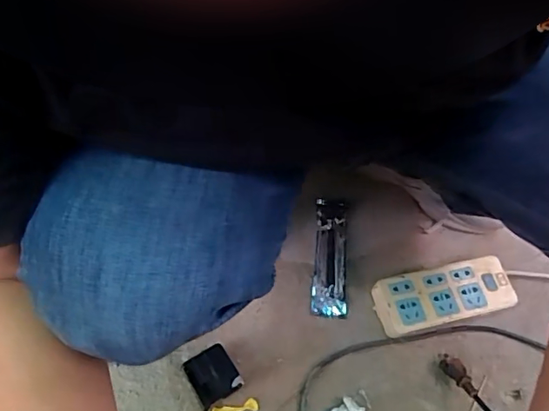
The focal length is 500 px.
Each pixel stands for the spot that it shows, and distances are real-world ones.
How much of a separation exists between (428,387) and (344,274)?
18.1cm

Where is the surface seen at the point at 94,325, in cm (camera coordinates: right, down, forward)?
(-9.7, 6.5, 26.6)

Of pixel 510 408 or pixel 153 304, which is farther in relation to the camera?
pixel 510 408

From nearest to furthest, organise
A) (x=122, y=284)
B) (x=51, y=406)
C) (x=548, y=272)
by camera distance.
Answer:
(x=122, y=284), (x=51, y=406), (x=548, y=272)

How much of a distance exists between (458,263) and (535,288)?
124 millimetres

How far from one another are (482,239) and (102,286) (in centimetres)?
65.1

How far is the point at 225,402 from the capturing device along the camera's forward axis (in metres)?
0.617

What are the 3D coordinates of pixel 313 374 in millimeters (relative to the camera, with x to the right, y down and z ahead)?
(50, 216, 640)

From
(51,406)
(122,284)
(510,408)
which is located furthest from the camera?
(510,408)

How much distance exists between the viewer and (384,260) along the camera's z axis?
0.730 meters

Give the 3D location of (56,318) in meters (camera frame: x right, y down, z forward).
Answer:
(-0.122, 0.063, 0.275)

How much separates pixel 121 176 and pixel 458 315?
21.24 inches

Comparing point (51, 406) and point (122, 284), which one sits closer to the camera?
point (122, 284)

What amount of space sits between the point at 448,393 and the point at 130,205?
543 millimetres

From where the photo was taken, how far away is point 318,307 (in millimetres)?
687

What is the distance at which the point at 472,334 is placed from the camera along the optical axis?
0.689 meters

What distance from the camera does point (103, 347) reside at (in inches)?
10.99

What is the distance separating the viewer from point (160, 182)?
274 millimetres

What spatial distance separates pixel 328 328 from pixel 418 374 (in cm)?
12.9

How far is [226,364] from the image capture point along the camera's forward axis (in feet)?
1.977

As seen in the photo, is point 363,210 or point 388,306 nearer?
point 388,306

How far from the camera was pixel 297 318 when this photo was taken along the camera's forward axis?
68.2 cm

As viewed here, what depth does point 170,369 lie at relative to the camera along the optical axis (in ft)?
2.067
